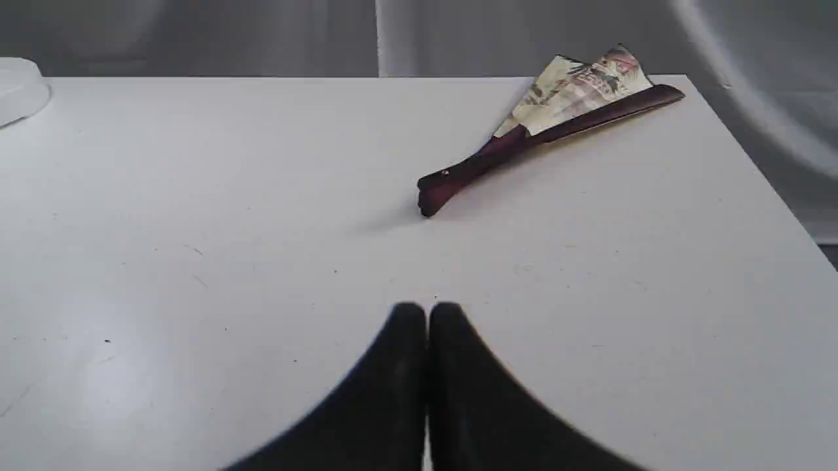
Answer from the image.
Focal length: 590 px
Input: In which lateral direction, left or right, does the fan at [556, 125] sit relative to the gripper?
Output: right
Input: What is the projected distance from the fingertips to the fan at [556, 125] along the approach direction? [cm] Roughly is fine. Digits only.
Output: 43
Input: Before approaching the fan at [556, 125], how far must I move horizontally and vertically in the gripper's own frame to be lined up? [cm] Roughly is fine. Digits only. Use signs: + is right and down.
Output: (12, 5)
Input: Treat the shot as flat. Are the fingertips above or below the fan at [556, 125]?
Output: below
